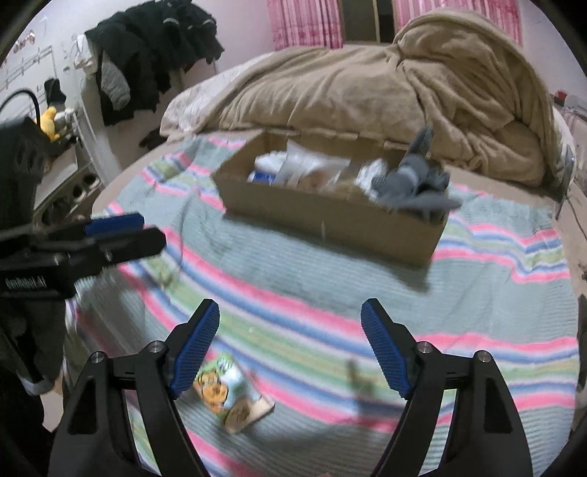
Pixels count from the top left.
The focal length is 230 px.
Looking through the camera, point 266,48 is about 210.8 cm away.
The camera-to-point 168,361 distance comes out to 6.5 cm.
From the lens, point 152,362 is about 6.1 cm away.
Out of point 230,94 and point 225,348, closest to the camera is point 225,348.
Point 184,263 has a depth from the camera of 25.3 cm.
